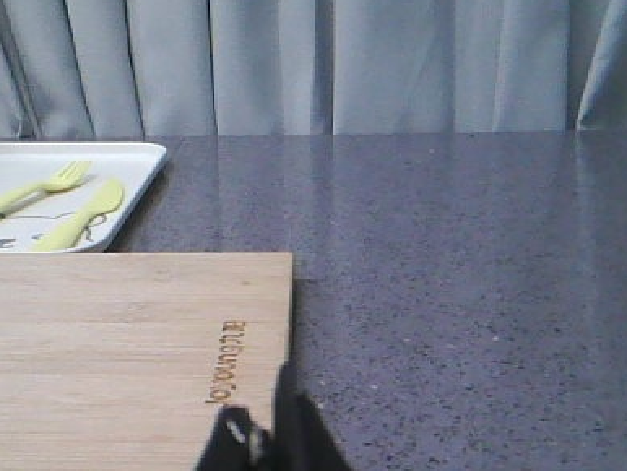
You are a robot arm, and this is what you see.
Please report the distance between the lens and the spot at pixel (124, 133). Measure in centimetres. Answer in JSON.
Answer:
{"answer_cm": 78.0}
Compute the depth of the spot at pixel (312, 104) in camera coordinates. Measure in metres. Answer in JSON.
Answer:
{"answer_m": 0.770}
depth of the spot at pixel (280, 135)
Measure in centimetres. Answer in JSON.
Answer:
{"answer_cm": 77.7}
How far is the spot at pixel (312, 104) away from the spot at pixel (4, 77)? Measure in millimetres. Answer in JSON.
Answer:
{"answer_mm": 294}
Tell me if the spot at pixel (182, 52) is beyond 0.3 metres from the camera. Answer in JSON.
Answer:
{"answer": true}
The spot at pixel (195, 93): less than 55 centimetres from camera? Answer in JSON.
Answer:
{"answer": false}
